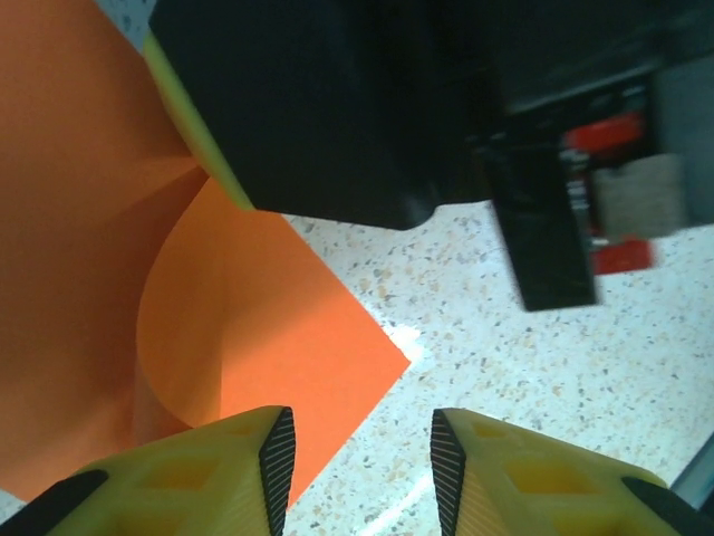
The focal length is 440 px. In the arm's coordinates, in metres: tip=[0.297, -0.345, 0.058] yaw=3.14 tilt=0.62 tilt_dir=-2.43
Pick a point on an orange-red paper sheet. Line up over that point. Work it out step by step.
Orange-red paper sheet: at (249, 324)
Going straight down, the gripper lands at: (292, 368)
Offset right in the picture ≈ -0.013 m
Offset up in the picture ≈ 0.015 m
Picture right, in the arm's axes = (cos(yaw), sin(yaw)) = (cos(3.14), sin(3.14)) = (-1.000, 0.002)
Picture up, in the arm's axes = (-sin(yaw), cos(yaw)) = (-0.002, -1.000)
Move = offset right × picture right + offset up × picture up = -0.013 × (-1.000, 0.002) + 0.015 × (-0.002, -1.000) = (0.013, -0.015) m
Goal = tip + move = (0.297, -0.345) + (0.013, -0.015) = (0.310, -0.360) m
Length of the move = √(0.013² + (-0.015)²) = 0.01985 m
Already lined up (within 0.02 m)? 0.01985 < 0.02, so yes
